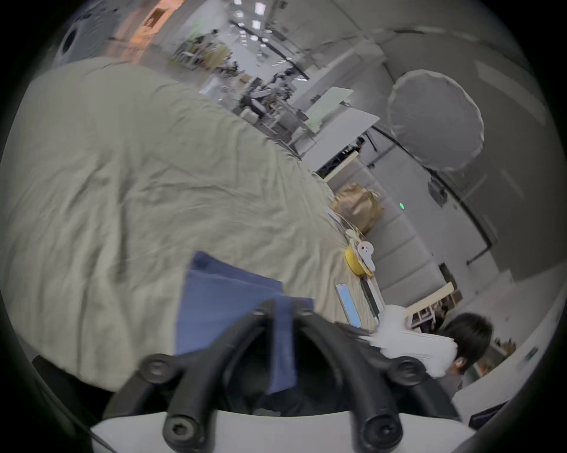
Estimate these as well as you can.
(1) Is the spot at pixel column 209, row 223 nearer than 20 centimetres to the camera or not?
Solution: no
(2) The spot at pixel column 174, row 198 is how far from the camera (centimeters)? Answer in a sentence.
Solution: I'd estimate 24.8 centimetres.
(3) Straight-line distance, the spot at pixel column 174, row 198 to the spot at pixel column 209, row 223 (centimeters)? Tell me briefly.
Solution: Close to 7.7 centimetres.
